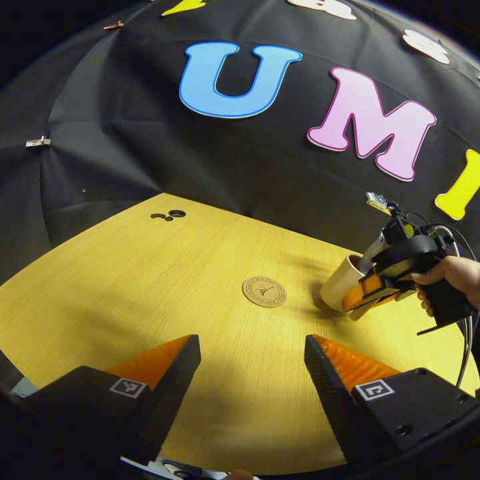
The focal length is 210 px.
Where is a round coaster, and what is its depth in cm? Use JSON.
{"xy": [263, 291], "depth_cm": 41.2}
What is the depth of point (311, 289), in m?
0.461
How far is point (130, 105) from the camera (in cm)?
47.3
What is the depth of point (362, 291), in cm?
30.8
